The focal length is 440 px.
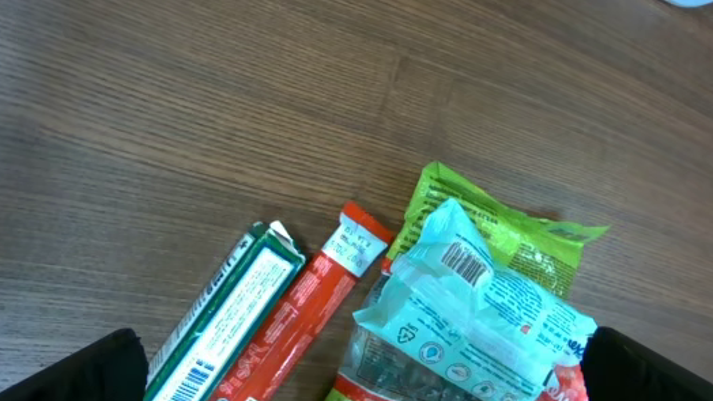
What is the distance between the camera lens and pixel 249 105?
0.758 feet

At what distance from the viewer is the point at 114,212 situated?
0.705ft

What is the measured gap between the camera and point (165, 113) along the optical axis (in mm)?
219

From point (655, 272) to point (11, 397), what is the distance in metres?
0.390

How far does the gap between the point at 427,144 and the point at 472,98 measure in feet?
0.140

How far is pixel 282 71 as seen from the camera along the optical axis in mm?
235

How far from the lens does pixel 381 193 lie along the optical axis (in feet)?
0.845

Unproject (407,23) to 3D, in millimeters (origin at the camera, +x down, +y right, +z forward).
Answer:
(-103, 30, 255)

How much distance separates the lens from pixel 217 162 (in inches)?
8.97

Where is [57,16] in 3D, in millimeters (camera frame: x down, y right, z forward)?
(-84, -136, 202)

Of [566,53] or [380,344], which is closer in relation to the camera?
[380,344]

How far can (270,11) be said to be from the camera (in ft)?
0.757

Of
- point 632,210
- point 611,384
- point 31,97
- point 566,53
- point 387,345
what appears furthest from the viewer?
point 632,210

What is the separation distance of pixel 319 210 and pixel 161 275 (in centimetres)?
8.7

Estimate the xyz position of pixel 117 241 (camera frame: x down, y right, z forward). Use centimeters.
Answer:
(2.0, -11.6, 21.6)

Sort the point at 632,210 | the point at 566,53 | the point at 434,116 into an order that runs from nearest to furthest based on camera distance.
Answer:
the point at 434,116 → the point at 566,53 → the point at 632,210

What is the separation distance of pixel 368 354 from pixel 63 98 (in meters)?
0.199

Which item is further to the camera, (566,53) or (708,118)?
(708,118)

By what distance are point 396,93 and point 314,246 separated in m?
0.100

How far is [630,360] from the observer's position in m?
0.078

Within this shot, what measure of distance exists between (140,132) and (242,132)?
4.8 cm

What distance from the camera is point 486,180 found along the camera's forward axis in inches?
11.02

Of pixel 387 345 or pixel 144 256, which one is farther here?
pixel 387 345
